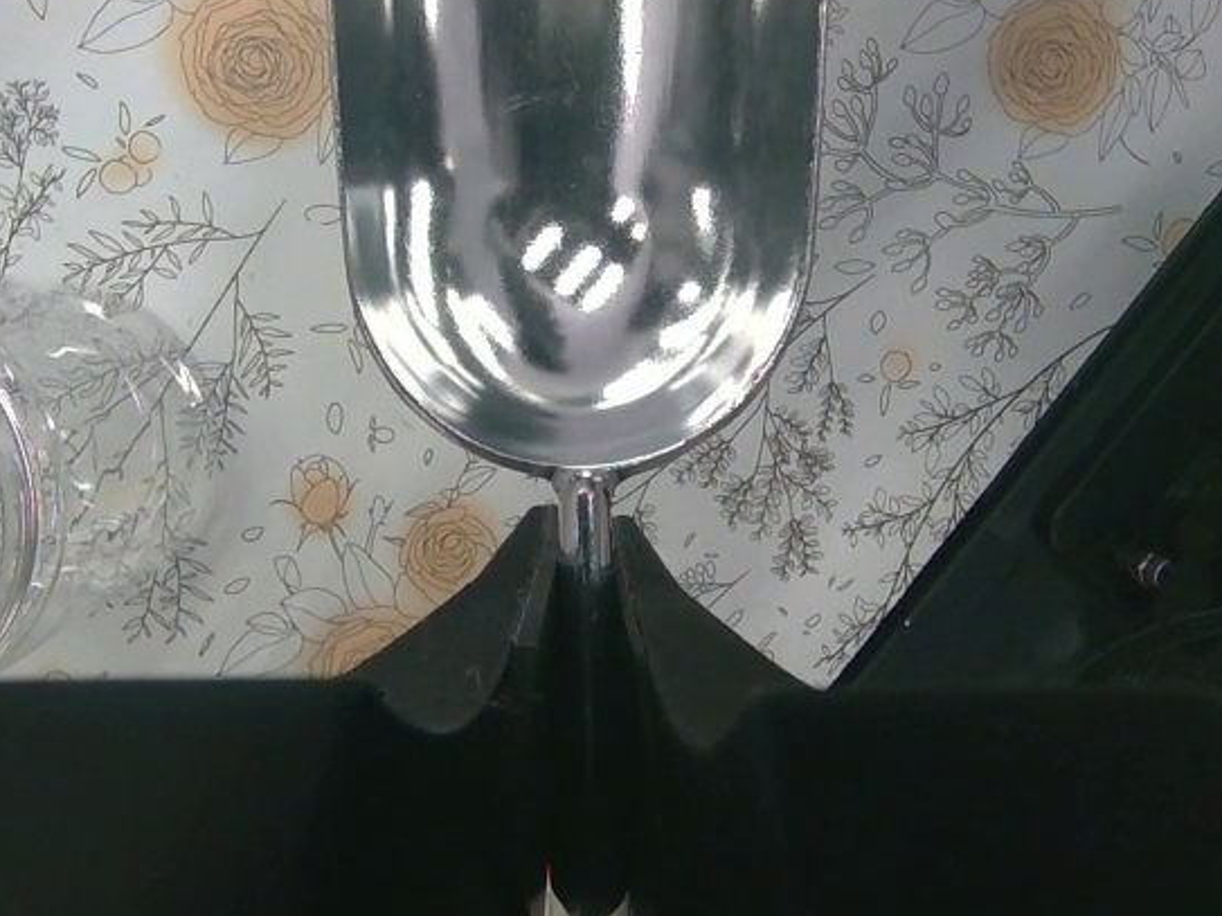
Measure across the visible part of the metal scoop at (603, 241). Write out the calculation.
Physical size ~ 6.6 cm
Edge pixels: (347, 241), (811, 241)
Size in the image = 811 - 347 = 464 px
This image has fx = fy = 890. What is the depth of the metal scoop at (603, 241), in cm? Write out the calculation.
Depth = focal length * physical size / size in the image = 890 * 6.6 / 464 = 12.7 cm
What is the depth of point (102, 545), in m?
0.240
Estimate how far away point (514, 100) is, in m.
0.119
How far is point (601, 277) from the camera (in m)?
0.122
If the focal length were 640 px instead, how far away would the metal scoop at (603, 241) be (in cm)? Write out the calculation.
Depth = focal length * physical size / size in the image = 640 * 6.6 / 464 = 9.1 cm
